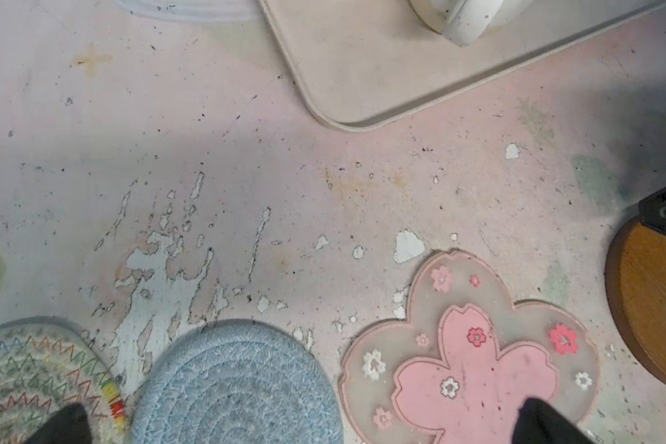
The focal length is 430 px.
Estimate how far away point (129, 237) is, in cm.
25.3
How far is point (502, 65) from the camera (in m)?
0.318
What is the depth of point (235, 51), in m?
0.296
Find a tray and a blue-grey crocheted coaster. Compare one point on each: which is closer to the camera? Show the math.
Tray: at (374, 65), depth ≈ 30.3 cm
Blue-grey crocheted coaster: at (237, 425), depth ≈ 22.7 cm
Depths: 22.7 < 30.3
Closer to the camera: blue-grey crocheted coaster
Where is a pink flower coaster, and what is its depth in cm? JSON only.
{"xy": [443, 373], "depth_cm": 25.1}
